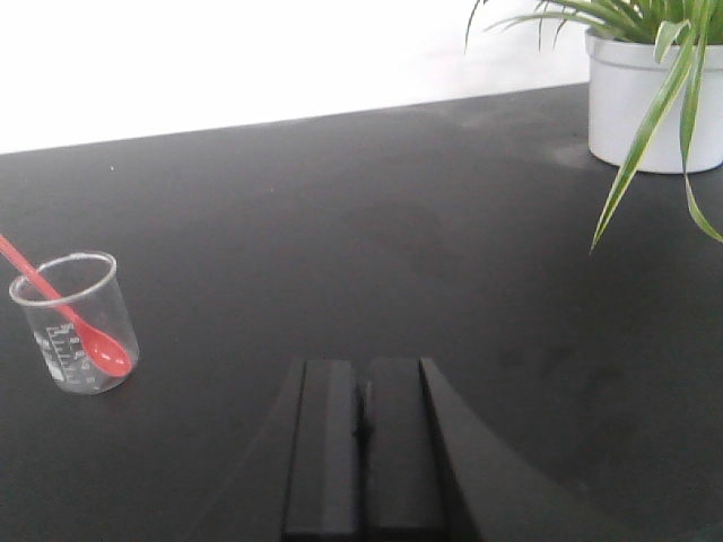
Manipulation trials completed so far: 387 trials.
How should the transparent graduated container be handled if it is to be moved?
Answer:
Grip gently and keep upright
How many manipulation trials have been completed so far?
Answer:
387 trials
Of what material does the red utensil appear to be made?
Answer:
The red utensil appears to be made of plastic.
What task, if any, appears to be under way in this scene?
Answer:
Unclear; possibly manipulating the spoon or beaker
Say the depth of the red spoon near (67,311). Answer in mm.
Answer:
Roughly 322 mm
Range to the black bench near (373,226)? Answer in mm.
Answer:
Roughly 527 mm
